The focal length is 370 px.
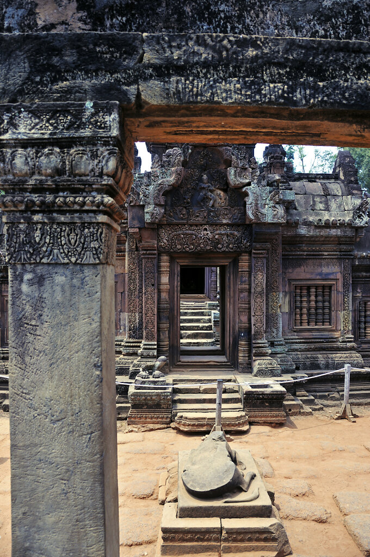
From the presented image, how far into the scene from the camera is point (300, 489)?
5090mm

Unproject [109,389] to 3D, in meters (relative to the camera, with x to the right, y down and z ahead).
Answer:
(-0.46, 0.68, 2.25)

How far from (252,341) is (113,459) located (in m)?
6.63

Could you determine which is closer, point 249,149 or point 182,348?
point 249,149

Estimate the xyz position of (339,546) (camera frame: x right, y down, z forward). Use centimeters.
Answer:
(167, 291, 399)

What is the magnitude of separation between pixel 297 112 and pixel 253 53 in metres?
0.43

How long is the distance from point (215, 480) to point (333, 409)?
5.59 meters

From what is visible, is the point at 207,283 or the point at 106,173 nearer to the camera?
the point at 106,173

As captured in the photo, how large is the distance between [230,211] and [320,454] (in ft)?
17.3

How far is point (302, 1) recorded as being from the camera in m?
2.27

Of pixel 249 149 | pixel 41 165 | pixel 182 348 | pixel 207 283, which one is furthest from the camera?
pixel 207 283

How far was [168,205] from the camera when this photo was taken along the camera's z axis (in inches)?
338

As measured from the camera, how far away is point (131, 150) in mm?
2529

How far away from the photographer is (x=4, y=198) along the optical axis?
6.82 ft

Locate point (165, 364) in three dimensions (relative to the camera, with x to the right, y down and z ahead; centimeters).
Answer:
(-46, 204, 872)

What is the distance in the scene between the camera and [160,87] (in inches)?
85.0

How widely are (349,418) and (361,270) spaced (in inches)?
160

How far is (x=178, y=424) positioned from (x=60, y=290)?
5.91 metres

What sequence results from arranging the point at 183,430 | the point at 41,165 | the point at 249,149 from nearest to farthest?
the point at 41,165 → the point at 183,430 → the point at 249,149

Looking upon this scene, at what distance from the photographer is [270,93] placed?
2.19m

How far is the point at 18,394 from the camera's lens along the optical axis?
211 cm

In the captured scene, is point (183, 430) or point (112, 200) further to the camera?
point (183, 430)

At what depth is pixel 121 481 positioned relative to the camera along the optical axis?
17.7ft
